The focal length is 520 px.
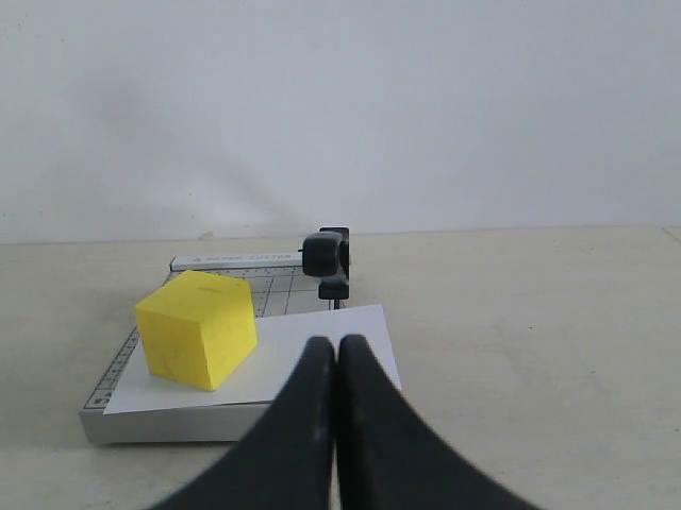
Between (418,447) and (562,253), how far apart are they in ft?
1.962

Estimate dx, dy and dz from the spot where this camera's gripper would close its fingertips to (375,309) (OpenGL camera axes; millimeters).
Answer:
(32, -36, -341)

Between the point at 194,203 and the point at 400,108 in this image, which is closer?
the point at 400,108

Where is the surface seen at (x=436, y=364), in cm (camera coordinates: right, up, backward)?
(8.4, -11.3, -45.1)

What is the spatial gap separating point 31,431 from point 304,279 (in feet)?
0.843

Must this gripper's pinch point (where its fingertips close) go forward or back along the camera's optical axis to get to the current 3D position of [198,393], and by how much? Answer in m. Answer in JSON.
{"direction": "forward", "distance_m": 0.263}

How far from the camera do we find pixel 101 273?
0.644 metres

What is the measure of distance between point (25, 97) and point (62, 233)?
0.607ft

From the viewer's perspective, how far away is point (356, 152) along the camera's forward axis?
2.132 ft

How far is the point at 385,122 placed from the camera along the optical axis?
2.072 feet

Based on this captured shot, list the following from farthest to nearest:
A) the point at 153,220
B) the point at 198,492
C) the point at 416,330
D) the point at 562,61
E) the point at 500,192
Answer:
the point at 153,220
the point at 500,192
the point at 562,61
the point at 416,330
the point at 198,492

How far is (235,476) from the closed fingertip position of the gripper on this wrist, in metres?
0.056

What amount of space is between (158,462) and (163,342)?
84mm

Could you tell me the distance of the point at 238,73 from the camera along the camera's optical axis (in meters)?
0.617

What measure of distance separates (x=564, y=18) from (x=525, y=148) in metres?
0.146

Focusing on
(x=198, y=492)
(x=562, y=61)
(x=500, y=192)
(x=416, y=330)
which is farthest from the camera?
(x=500, y=192)

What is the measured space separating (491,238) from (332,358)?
0.592 metres

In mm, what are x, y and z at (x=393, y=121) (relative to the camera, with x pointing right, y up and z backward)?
(65, 134, -630)

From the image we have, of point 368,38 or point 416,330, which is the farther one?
point 368,38

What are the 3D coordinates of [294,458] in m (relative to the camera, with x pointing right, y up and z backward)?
(-0.006, -0.030, -0.070)

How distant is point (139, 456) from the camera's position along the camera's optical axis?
38.3 cm

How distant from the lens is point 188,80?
624 millimetres

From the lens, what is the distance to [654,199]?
25.74 inches

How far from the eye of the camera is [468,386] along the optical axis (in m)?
0.426

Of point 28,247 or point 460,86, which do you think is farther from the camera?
point 28,247

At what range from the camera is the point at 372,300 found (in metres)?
0.550

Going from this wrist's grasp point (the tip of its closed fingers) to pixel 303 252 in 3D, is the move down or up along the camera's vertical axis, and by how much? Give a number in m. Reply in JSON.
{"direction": "up", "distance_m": 0.023}
